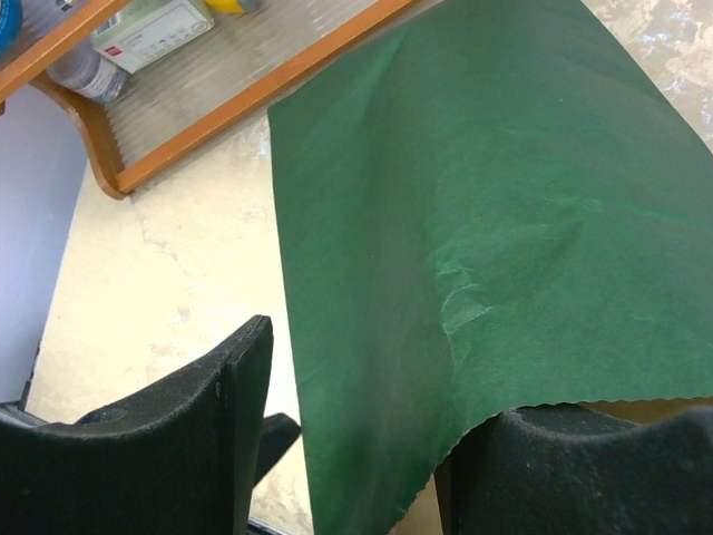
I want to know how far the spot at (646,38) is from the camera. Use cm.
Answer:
38.9 cm
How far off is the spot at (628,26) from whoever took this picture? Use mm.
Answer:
394 mm
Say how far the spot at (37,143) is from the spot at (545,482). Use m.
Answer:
0.629 m
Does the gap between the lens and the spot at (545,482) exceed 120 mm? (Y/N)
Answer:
N
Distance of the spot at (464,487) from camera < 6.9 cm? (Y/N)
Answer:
N
